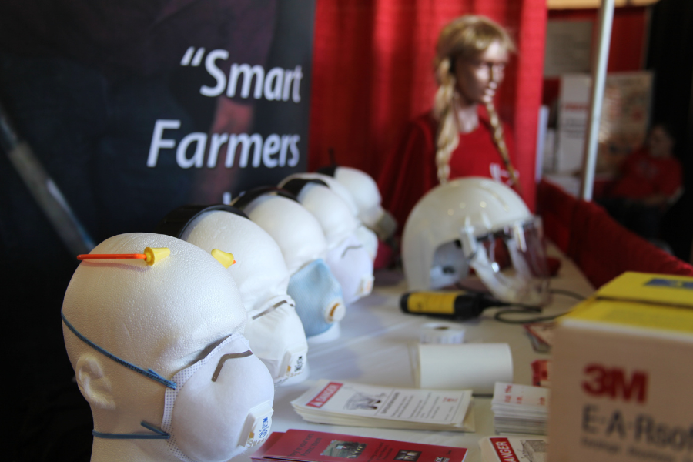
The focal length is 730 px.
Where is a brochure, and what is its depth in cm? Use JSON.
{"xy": [386, 407], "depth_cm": 88.7}
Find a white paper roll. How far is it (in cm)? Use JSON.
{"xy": [463, 366], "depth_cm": 93.8}
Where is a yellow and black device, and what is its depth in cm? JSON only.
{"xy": [447, 304], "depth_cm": 120.2}
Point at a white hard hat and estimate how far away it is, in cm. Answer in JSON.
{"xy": [474, 240], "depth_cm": 122.0}
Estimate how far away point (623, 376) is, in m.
0.580
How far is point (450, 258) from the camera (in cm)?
136.9
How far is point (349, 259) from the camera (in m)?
1.115
